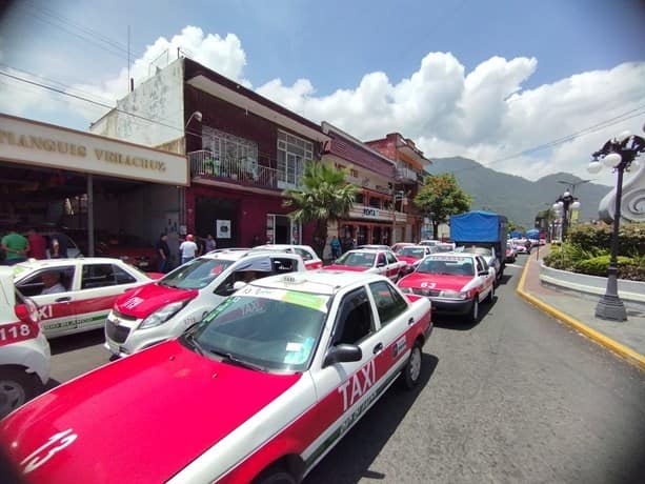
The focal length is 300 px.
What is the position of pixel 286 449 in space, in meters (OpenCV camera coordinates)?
(-0.22, 1.26, 1.84)

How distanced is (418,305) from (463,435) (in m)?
1.64

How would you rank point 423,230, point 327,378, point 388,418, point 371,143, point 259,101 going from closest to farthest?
point 327,378 < point 388,418 < point 259,101 < point 371,143 < point 423,230

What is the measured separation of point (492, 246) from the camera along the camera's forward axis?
14.7 meters

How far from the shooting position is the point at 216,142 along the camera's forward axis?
1424cm

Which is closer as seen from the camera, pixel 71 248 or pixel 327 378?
pixel 327 378

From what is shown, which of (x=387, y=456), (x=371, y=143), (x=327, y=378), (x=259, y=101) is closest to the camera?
(x=327, y=378)

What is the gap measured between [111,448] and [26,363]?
2331 mm

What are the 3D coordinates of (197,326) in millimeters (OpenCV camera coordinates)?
(-1221, 826, 2971)

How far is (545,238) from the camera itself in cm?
5980

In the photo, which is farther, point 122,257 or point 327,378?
point 122,257

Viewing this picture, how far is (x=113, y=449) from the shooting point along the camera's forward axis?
1551 millimetres

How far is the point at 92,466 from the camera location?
1464mm

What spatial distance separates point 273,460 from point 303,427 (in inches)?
12.1

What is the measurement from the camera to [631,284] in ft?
26.7

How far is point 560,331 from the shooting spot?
6.56 m

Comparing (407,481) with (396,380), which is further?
(396,380)

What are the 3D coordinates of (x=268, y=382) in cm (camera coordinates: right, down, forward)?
(-37, 97, 209)

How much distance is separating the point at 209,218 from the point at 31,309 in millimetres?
10894

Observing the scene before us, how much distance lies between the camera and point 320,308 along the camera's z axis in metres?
2.68

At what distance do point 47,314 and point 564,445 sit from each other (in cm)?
685

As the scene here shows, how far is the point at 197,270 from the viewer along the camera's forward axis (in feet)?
18.1

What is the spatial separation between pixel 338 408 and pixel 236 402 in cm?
86
